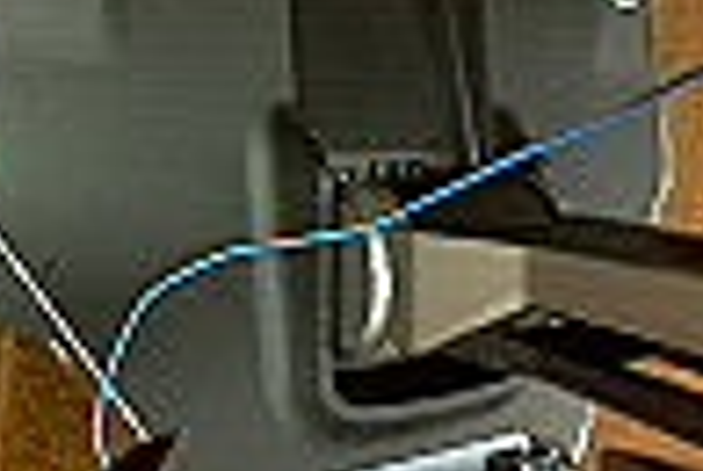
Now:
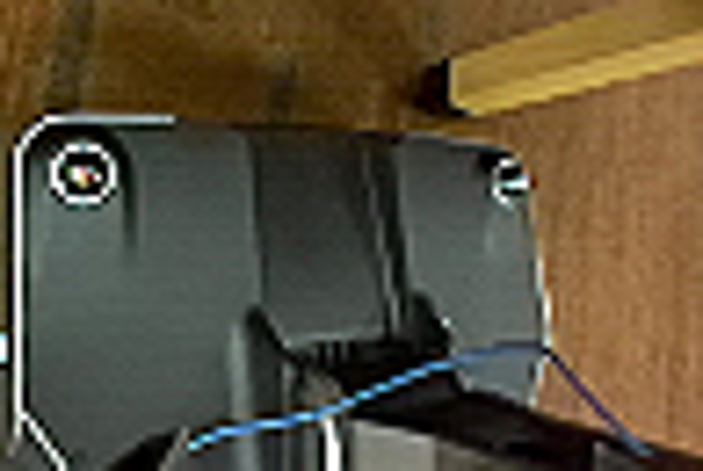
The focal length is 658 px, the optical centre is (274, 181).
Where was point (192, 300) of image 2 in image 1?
[198, 86]
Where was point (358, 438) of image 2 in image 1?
[416, 253]
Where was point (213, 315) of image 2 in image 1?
[227, 107]
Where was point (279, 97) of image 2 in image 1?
out of view
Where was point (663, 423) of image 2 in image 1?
out of view
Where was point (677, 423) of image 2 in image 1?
out of view
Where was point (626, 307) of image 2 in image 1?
out of view
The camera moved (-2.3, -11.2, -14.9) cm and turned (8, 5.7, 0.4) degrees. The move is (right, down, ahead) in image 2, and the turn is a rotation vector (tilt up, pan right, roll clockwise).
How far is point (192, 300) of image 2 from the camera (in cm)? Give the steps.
Match in image 1: (198, 86)
Lens distortion: small
Corrected for the turn = (198, 86) rotated by (-8, -5.7, -0.4) degrees = (131, 179)
Disparity in y = 179 − 300 = -121 px
Pixels from centre = 179 − 181 = -2 px
Depth = (focal length × move down − pixels from centre × move ahead) ÷ disparity = (658 × (-11.2) − (-2) × (-14.9)) ÷ (-121) = (-7369.6 − 29.8) ÷ (-121) = -7399.4 ÷ (-121) = 61.2 cm
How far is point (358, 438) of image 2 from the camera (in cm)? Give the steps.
Match in image 1: (416, 253)
Lens distortion: small
Corrected for the turn = (416, 253) rotated by (-8, -5.7, -0.4) degrees = (352, 345)
Disparity in y = 345 − 438 = -93 px
Pixels from centre = 345 − 181 = 164 px
Depth = (focal length × move down − pixels from centre × move ahead) ÷ disparity = (658 × (-11.2) − 164 × (-14.9)) ÷ (-93) = (-7369.6 − (-2443.6)) ÷ (-93) = -4926 ÷ (-93) = 53.0 cm
